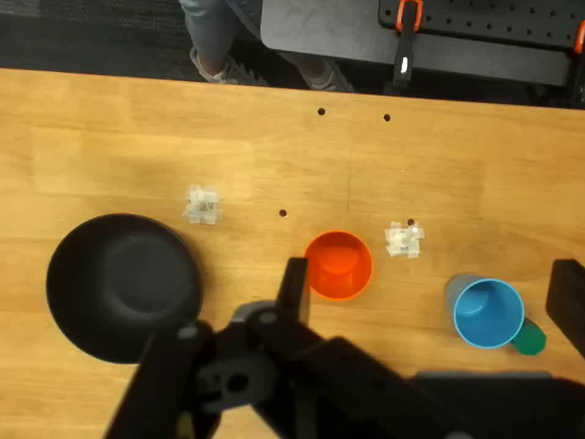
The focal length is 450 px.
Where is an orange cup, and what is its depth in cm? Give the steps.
Location: (342, 267)
Opposite edges: (334, 230), (345, 299)
Span in pixels = √((345 - 334)² + (299 - 230)²) = 70 px
Actual span ≈ 8.6 cm
Depth = focal length · actual span / span in pixels = 450 · 8.6 / 70 = 55.3 cm
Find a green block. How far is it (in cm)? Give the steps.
Location: (530, 339)
Opposite edges: (522, 354), (539, 327)
Span in pixels = √((539 - 522)² + (354 - 327)²) = 32 px
Actual span ≈ 3.8 cm
Depth = focal length · actual span / span in pixels = 450 · 3.8 / 32 = 53.4 cm
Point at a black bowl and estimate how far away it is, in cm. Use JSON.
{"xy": [122, 286], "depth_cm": 55.6}
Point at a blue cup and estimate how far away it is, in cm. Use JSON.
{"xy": [489, 314], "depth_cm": 54.8}
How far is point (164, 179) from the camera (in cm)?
54.9
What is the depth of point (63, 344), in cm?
56.7
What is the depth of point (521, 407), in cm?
8.7
